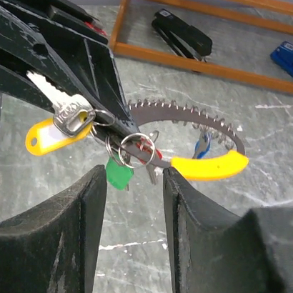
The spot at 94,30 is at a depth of 20.6 cm.
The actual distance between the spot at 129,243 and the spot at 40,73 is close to 32.4 cm.
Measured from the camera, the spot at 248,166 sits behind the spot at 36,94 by 33.1 cm.
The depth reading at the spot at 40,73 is 17.6 cm.
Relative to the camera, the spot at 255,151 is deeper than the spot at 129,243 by 9.1 cm.
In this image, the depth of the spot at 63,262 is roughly 7.4 cm.
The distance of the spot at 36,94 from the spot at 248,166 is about 42.3 cm.
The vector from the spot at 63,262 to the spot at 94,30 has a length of 17.7 cm.
